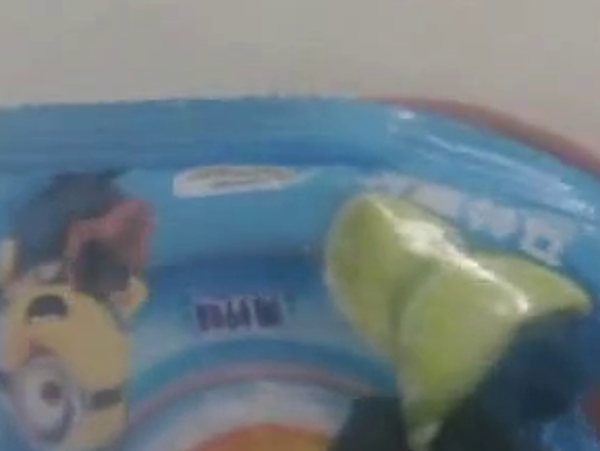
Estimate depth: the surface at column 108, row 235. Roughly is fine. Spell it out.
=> thirteen centimetres
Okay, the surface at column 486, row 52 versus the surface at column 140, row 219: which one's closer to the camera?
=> the surface at column 140, row 219
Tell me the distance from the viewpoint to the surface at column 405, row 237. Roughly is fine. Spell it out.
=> twelve centimetres
